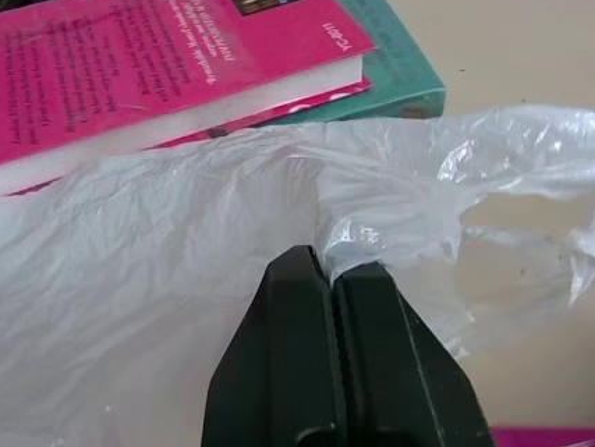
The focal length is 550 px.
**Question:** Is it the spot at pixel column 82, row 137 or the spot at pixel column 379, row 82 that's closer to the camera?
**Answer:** In the comparison between the spot at pixel column 82, row 137 and the spot at pixel column 379, row 82, the closer to the camera is the spot at pixel column 82, row 137.

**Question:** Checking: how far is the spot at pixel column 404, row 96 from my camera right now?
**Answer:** The picture puts the spot at pixel column 404, row 96 at a depth of 35.1 centimeters.

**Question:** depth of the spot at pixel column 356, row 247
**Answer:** From where the picture was taken, the spot at pixel column 356, row 247 is about 9.1 centimeters away.

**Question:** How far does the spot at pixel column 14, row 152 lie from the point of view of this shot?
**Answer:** The range from the camera to the spot at pixel column 14, row 152 is 28.2 centimeters.

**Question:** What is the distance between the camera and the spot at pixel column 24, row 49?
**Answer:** In camera coordinates, the spot at pixel column 24, row 49 has a depth of 34.7 centimeters.

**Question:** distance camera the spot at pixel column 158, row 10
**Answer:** The distance between the lens and the spot at pixel column 158, row 10 is 37.1 centimeters.

